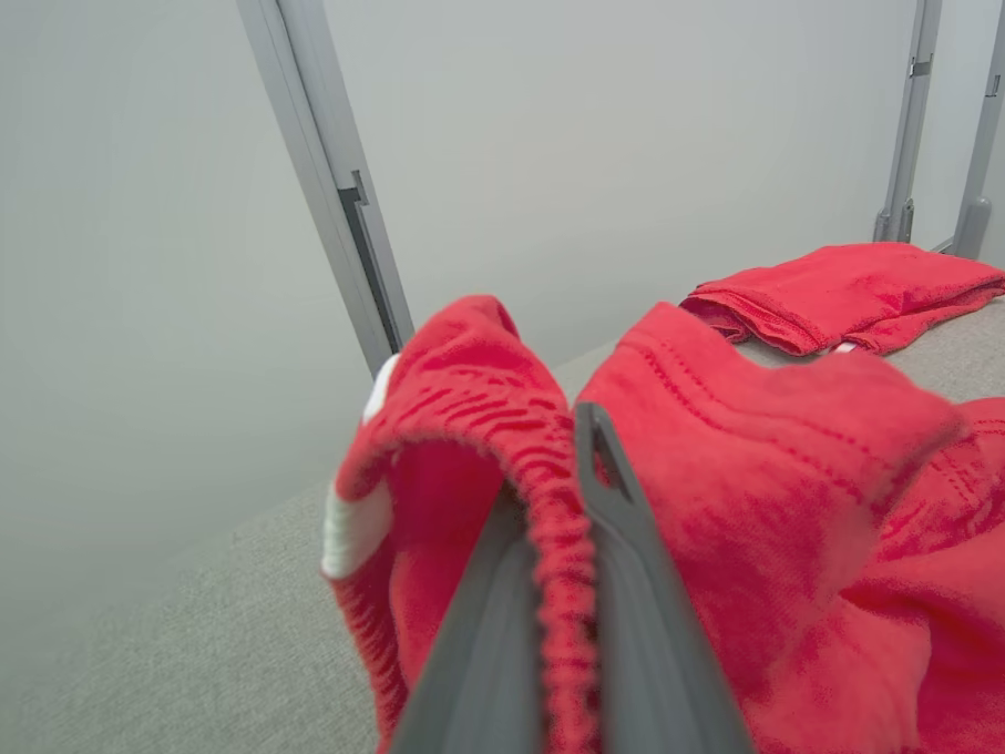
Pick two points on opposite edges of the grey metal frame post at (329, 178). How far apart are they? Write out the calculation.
Actual span ≈ 6.4 cm
Opposite edges: (303, 187), (366, 167)
Span in pixels = √((366 − 303)² + (187 − 167)²) = 66 px
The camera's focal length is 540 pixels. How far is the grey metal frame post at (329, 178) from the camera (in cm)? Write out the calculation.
Depth = focal length × actual span / span in pixels = 540 × 6.4 / 66 = 52.4 cm
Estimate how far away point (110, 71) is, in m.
0.407
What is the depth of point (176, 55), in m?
0.426
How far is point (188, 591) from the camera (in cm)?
28.0
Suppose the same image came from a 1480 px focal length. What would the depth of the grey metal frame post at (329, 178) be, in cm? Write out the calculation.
Depth = focal length × actual span / span in pixels = 1480 × 6.4 / 66 = 143.5 cm
